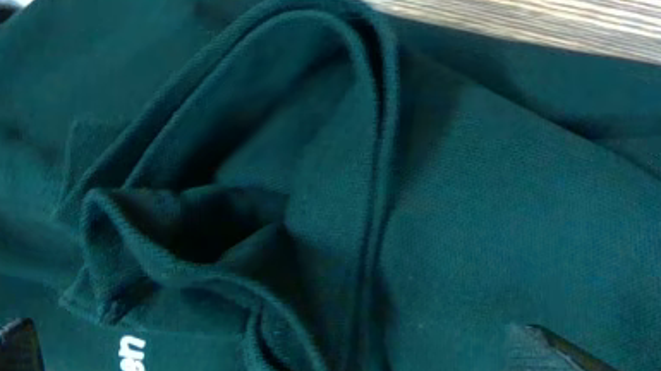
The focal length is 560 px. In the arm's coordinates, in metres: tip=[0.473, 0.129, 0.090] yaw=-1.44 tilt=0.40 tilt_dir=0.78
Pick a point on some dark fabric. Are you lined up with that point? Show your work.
Dark fabric: pixel (296, 186)
Spot straight below the gripper: (343, 242)
Error right in the image: about -0.014 m
Error up in the image: about 0.015 m
Image right, in the arm's axes = (cos(yaw), sin(yaw)) = (cos(-1.44), sin(-1.44)) = (0.130, -0.991)
Image up, in the arm's axes = (-sin(yaw), cos(yaw)) = (0.991, 0.130)
Move = error right * image right + error up * image up = -0.014 * (0.130, -0.991) + 0.015 * (0.991, 0.130) = (0.013, 0.016) m
New position = tip + move = (0.473, 0.129) + (0.013, 0.016) = (0.486, 0.145) m
Length of the move = sqrt(0.013^2 + 0.016^2) = 0.021 m
Lined up (within 0.02 m)? 0.021 >= 0.02, so no
